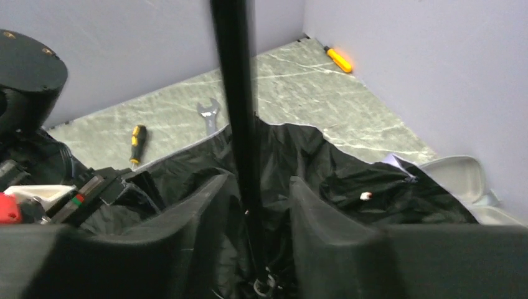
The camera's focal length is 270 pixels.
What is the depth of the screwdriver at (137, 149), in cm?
55.9
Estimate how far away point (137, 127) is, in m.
0.539
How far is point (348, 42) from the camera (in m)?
0.617
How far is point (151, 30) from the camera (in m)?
0.568
